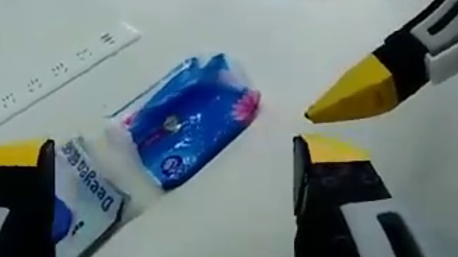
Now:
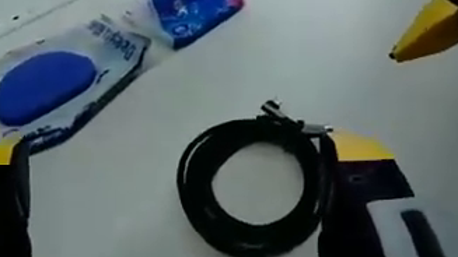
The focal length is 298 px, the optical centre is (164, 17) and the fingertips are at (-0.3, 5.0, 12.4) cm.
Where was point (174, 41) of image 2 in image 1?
[162, 183]
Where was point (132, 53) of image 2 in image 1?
[109, 205]
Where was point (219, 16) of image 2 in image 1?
[222, 138]
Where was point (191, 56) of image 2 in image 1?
[183, 201]
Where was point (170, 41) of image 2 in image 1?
[157, 183]
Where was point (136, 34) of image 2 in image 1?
[113, 181]
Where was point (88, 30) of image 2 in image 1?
[64, 153]
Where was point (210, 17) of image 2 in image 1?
[211, 141]
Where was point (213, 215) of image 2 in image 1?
out of view
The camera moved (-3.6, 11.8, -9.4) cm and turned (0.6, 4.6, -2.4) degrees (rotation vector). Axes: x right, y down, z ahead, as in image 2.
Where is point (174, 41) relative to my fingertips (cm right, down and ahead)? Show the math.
Match in image 1: (162, 183)
Lens distortion: too large to triangulate
Depth: about 31.4 cm
Right of the camera = (x - centre x) * depth / focal length = (174 - 164) * 31.4 / 298 = 1.1 cm
Down from the camera = (y - centre y) * depth / focal length = (41 - 17) * 31.4 / 298 = 2.5 cm
From the fingertips = (right, down, depth) - fingertips = (1.1, 2.5, 31.4) - (-0.3, 5.0, 12.4) = (1.4, -2.5, 19.0) cm
Would the fingertips close on that exact spot? no
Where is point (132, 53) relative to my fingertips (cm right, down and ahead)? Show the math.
Match in image 1: (109, 205)
Lens distortion: too large to triangulate
Depth: about 29.2 cm
Right of the camera = (x - centre x) * depth / focal length = (132 - 164) * 29.2 / 298 = -3.1 cm
Down from the camera = (y - centre y) * depth / focal length = (53 - 17) * 29.2 / 298 = 3.5 cm
From the fingertips = (right, down, depth) - fingertips = (-3.1, 3.5, 29.2) - (-0.3, 5.0, 12.4) = (-2.8, -1.5, 16.8) cm
Would the fingertips close on that exact spot? no
